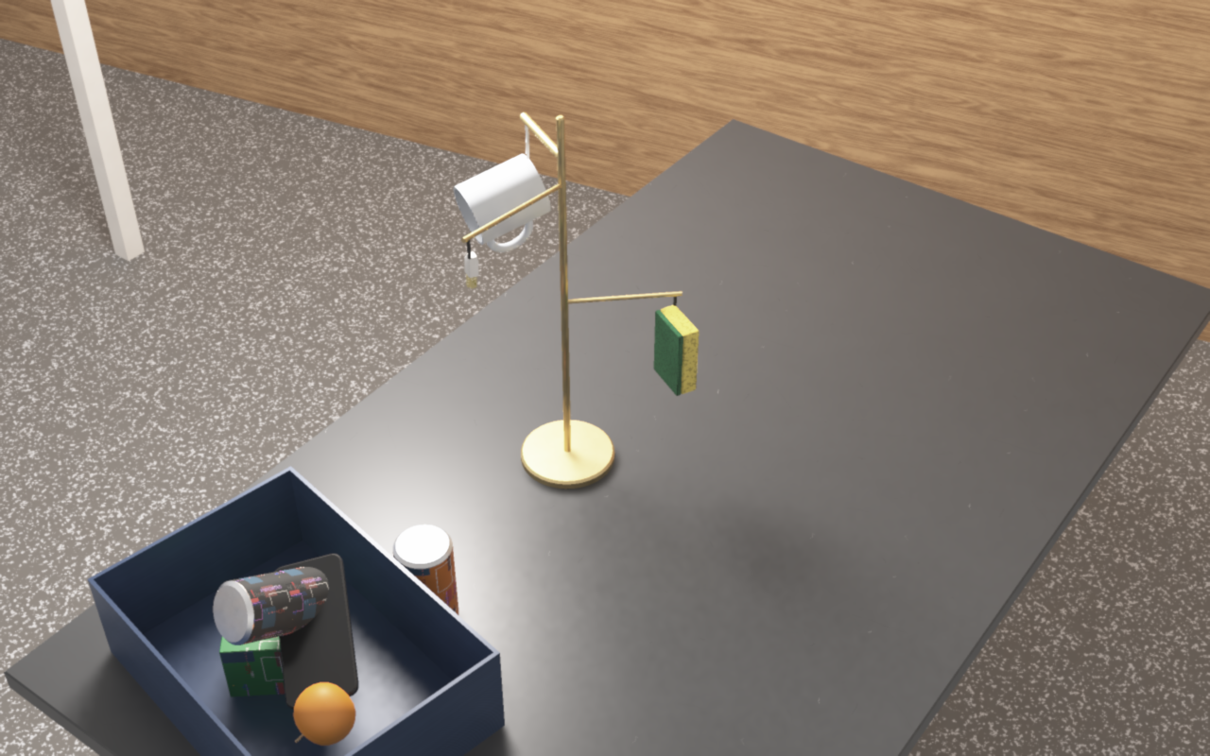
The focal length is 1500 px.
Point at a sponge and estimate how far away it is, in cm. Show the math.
Pixel: (676, 350)
Edges: (676, 306), (676, 395)
Apparent size = 395 − 306 = 89 px
True size ≈ 10.6 cm
Depth = focal length × true size / apparent size = 1500 × 10.6 / 89 = 178.7 cm
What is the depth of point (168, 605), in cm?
170.8
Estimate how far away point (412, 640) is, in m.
1.689
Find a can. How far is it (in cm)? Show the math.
Pixel: (268, 604)
Edges: (214, 616), (326, 595)
Apparent size = √((326 − 214)² + (616 − 595)²) = 114 px
True size ≈ 11.5 cm
Depth = focal length × true size / apparent size = 1500 × 11.5 / 114 = 151.3 cm
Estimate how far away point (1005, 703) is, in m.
2.691
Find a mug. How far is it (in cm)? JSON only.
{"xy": [501, 198], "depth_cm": 171.5}
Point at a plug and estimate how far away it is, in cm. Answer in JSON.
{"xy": [472, 270], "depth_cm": 155.7}
